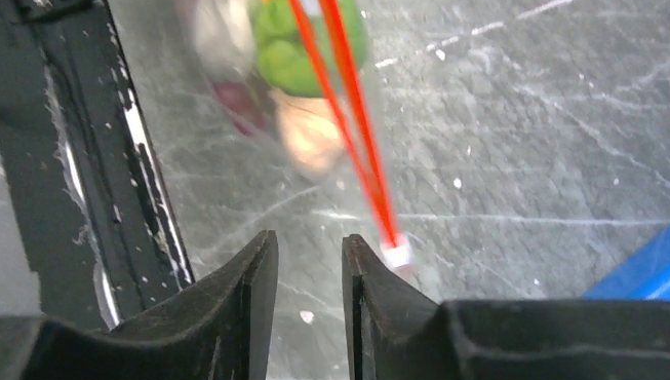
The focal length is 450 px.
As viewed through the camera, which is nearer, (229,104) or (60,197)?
(229,104)

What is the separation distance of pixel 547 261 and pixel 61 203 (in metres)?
0.390

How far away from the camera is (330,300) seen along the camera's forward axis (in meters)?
0.347

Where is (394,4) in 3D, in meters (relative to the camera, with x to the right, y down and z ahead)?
(0.052, -0.163, 0.389)

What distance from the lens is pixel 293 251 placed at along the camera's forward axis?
35.2 centimetres

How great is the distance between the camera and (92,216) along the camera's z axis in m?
0.351

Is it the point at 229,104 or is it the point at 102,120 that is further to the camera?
the point at 102,120

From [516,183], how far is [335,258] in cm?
16.0

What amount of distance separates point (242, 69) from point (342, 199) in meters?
0.142

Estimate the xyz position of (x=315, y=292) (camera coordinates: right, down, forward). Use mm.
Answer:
(-15, 79, 347)

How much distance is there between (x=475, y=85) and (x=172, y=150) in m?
0.259

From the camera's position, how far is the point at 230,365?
0.264 feet

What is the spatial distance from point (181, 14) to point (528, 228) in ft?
1.129

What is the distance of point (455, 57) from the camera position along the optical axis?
0.382 m

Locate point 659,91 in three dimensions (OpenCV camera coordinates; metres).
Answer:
(0.277, -0.084, 0.381)

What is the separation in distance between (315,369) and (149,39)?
0.307 metres

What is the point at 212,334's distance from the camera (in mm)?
70

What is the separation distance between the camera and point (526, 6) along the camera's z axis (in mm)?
392

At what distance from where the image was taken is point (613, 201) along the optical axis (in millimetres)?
364

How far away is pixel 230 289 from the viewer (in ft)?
0.302

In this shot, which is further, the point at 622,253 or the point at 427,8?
the point at 427,8
